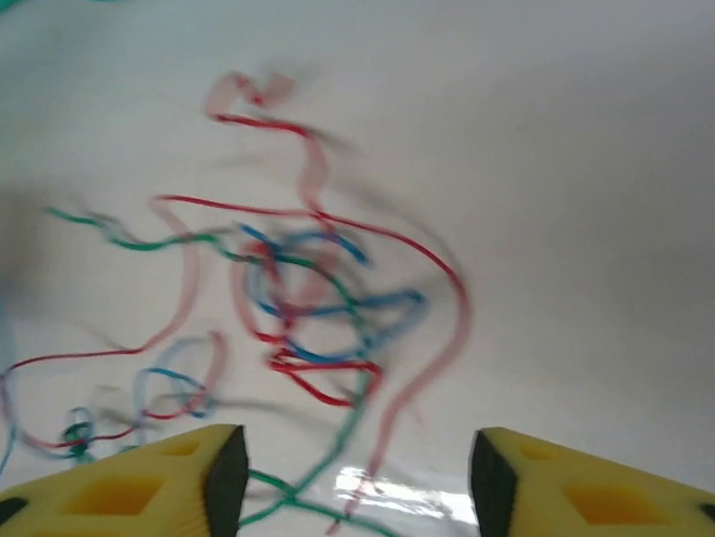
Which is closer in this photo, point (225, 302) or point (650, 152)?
point (650, 152)

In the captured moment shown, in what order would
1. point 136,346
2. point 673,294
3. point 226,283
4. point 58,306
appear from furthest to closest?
point 58,306 > point 136,346 > point 226,283 > point 673,294

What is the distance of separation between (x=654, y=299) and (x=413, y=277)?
0.08 metres

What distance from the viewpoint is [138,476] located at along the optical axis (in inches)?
2.78

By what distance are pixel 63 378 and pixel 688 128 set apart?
13.03 inches

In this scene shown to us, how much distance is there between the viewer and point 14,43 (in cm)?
33.7

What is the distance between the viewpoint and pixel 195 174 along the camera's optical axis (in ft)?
0.79

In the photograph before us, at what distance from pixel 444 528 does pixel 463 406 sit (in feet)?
0.15

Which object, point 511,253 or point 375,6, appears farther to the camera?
point 375,6

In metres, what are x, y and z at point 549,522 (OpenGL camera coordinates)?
(0.024, -0.031, -0.060)

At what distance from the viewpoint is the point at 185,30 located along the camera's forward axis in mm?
249

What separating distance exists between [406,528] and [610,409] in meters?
0.09

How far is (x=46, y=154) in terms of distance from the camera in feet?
1.02

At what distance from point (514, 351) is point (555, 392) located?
18 millimetres

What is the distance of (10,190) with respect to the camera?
0.33 metres

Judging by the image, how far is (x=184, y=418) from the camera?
0.24m

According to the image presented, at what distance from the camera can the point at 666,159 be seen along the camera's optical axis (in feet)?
0.47

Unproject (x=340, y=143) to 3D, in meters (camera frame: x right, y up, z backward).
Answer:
(-0.007, 0.051, -0.199)

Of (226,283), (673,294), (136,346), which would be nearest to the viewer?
(673,294)

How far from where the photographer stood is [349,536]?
190mm

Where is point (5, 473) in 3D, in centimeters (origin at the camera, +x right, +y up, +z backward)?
(-23.7, -13.8, -32.3)

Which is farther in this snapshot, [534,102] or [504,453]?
[534,102]

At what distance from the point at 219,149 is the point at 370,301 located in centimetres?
10.9
